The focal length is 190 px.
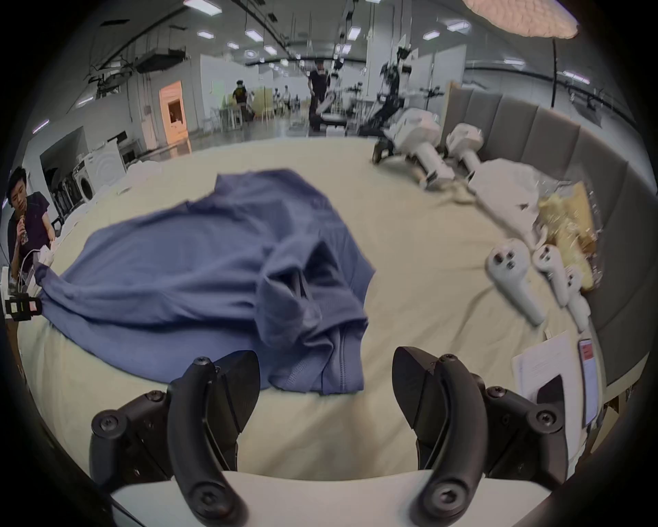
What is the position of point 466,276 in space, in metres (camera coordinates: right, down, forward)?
(0.183, 0.016, 0.217)

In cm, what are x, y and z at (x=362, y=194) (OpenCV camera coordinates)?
(6.3, -13.0, 34.9)

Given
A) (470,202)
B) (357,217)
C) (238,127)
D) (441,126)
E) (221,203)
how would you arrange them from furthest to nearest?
(238,127), (441,126), (470,202), (221,203), (357,217)

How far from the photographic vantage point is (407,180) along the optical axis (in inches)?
16.64

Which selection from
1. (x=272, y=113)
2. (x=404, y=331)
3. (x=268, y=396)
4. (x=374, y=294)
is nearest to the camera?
(x=268, y=396)

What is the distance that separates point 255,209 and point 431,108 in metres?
3.25

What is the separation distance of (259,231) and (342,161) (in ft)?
1.12

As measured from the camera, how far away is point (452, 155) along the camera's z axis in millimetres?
532

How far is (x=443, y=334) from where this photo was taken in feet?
0.54

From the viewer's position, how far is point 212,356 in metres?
0.17

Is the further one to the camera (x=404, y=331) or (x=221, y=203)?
(x=221, y=203)

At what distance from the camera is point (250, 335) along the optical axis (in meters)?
0.20

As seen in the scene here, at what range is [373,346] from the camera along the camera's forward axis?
0.16 meters

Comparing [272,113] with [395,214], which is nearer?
[395,214]

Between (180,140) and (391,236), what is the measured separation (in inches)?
283.36

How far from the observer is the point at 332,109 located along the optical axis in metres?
3.04

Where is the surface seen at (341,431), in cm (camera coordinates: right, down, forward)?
(0.9, 12.4, 10.9)

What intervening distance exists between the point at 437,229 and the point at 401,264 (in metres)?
0.12

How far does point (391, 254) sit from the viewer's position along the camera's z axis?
0.782 ft

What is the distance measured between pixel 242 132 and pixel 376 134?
346.0 cm

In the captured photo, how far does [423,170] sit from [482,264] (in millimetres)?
293

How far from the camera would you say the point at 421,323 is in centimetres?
17.4

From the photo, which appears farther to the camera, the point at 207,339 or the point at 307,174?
the point at 307,174
